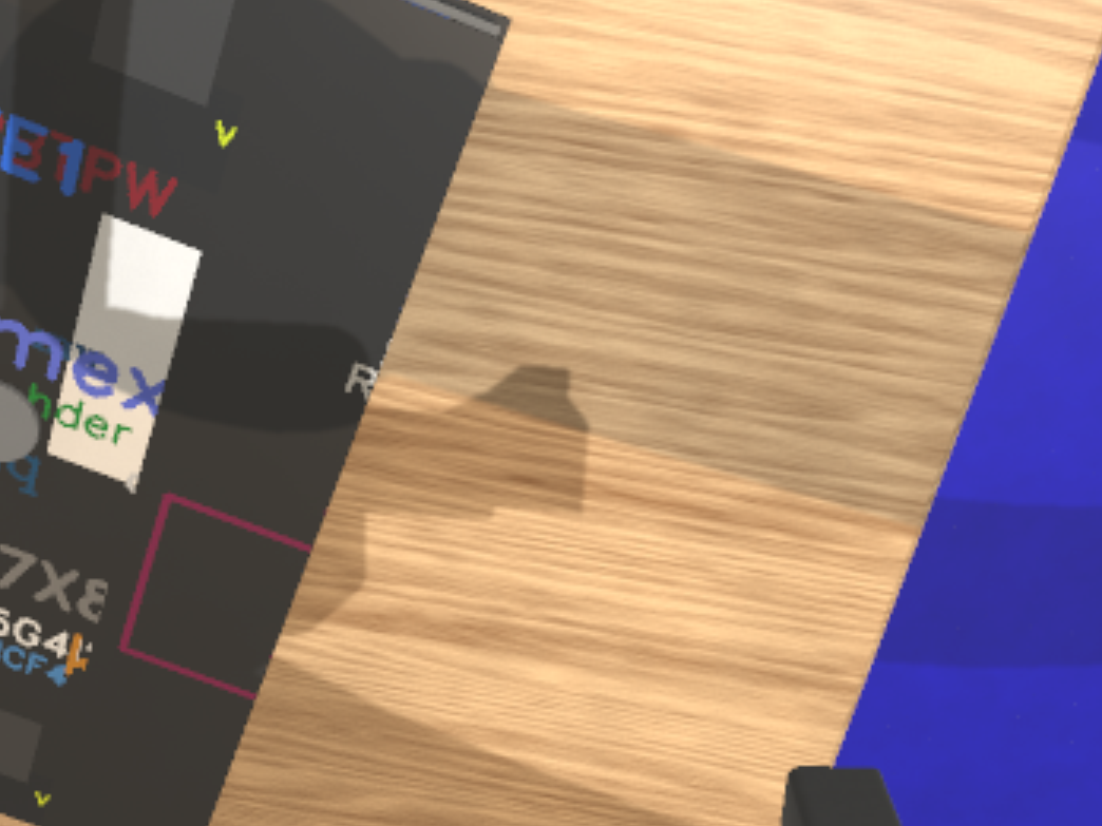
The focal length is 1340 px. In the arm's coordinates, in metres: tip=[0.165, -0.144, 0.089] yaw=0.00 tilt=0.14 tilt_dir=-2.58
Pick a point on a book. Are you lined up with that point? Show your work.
Book: at (55, 232)
Going straight down, the gripper lands at: (525, 233)
Gap right in the image ≈ -0.093 m
Gap up in the image ≈ 0.001 m
Image right, in the arm's axes = (cos(yaw), sin(yaw)) = (cos(0.00), sin(0.00)) = (1.000, 0.000)
Image up, in the arm's axes = (-sin(yaw), cos(yaw)) = (0.000, 1.000)
Move = gap right × image right + gap up × image up = -0.093 × (1.000, 0.000) + 0.001 × (0.000, 1.000) = (-0.093, 0.001) m
Target = tip + move = (0.165, -0.144) + (-0.093, 0.001) = (0.072, -0.143) m
Distance to move = √((-0.093)² + 0.001²) = 0.093 m
Lined up (within 0.02 m)? 0.093 ≥ 0.02, so no
